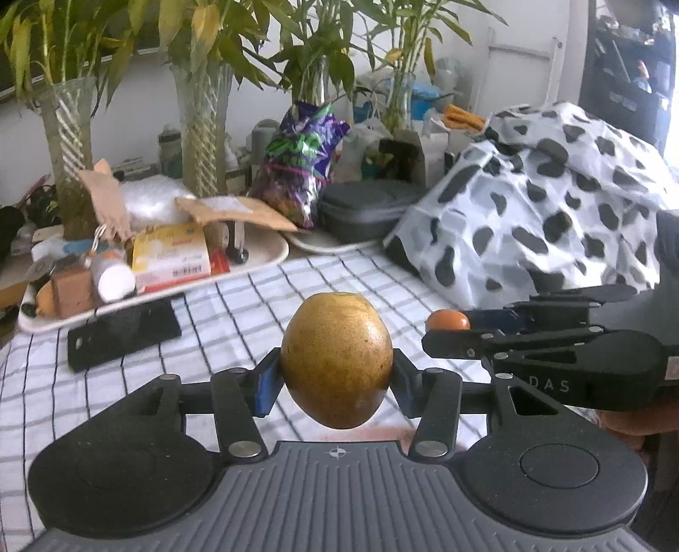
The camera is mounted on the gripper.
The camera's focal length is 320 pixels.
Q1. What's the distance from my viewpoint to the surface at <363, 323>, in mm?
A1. About 119mm

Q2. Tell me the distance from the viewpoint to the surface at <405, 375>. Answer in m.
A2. About 0.109m

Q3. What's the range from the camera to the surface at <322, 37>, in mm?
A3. About 421mm

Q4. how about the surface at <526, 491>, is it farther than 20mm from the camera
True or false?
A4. True

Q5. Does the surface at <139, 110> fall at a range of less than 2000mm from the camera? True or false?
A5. True

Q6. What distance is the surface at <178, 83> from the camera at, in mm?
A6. About 367mm

